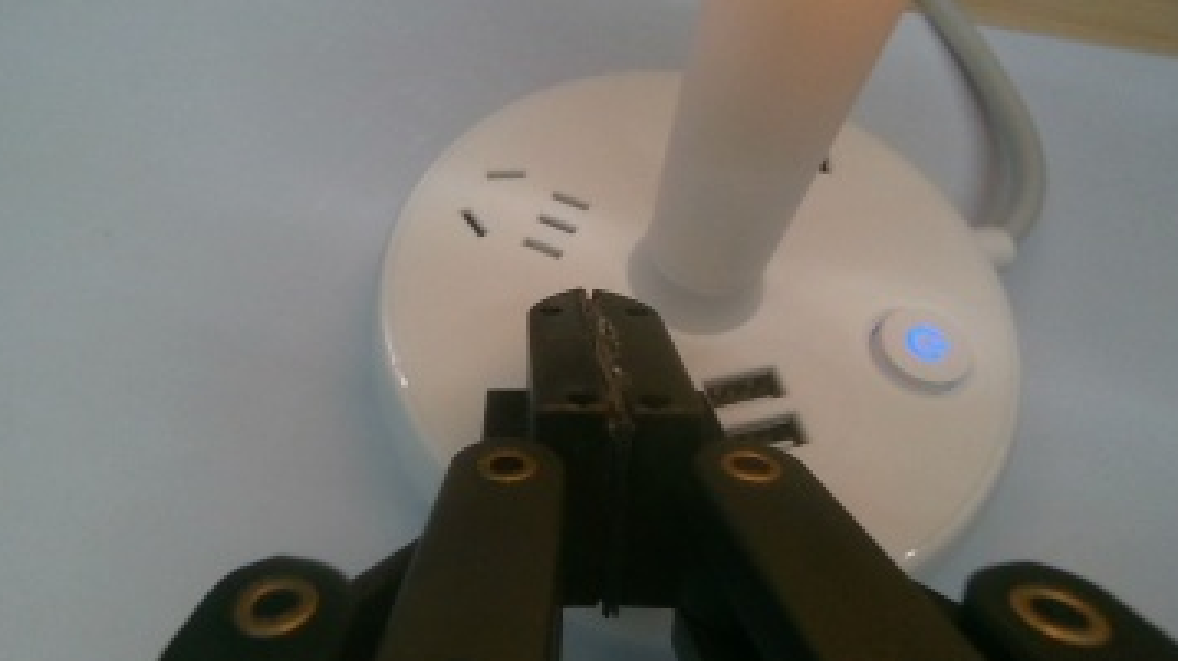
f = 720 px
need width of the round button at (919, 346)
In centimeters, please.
Probably around 1.7 cm.

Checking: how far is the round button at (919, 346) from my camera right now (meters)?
It's 0.126 m away.

